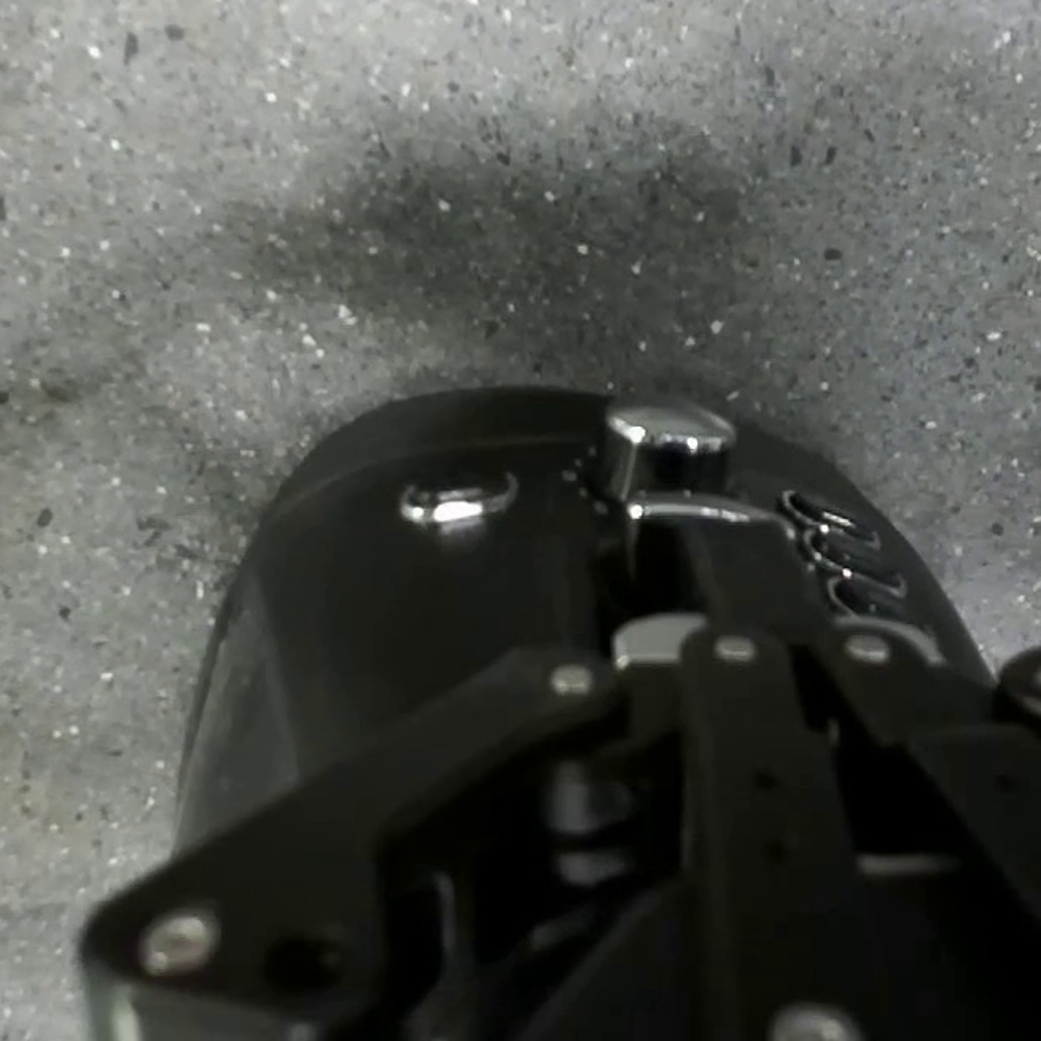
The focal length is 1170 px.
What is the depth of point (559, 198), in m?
0.243
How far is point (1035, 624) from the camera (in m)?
0.300
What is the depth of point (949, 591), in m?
0.294
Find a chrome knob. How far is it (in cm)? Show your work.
Pixel: (667, 441)
Edge pixels: (600, 450), (732, 450)
Apparent size = 732 - 600 = 132 px
Actual size ≈ 2.2 cm
Depth = focal length × actual size / apparent size = 1170 × 2.2 / 132 = 19.5 cm
